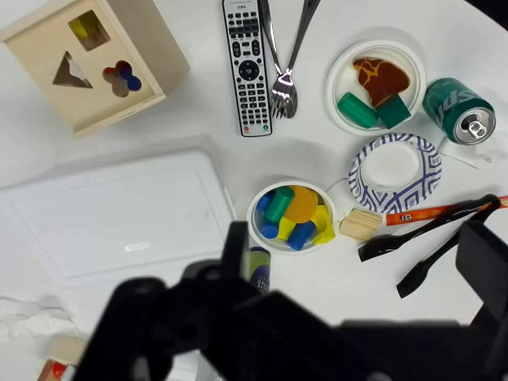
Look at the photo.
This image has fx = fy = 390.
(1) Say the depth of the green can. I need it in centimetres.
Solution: 51.0
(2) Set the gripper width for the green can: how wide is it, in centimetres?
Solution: 6.5
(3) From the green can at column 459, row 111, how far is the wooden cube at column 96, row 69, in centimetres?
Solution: 45.5
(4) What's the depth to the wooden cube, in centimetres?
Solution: 45.0
